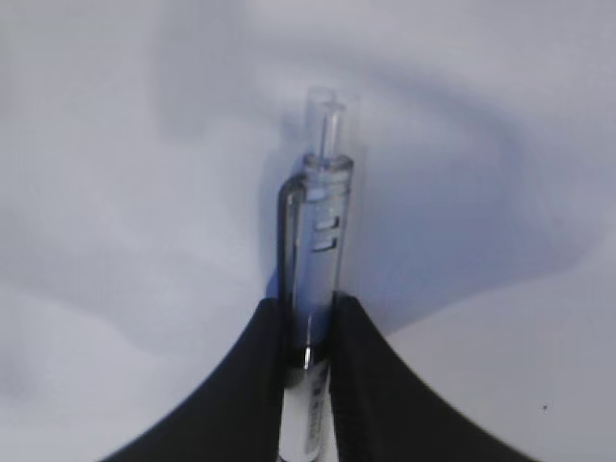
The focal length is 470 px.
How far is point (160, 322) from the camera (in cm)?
12.8
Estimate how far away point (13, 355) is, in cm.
13.8
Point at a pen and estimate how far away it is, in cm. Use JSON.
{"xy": [313, 197], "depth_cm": 9.8}
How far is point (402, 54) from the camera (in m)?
0.10
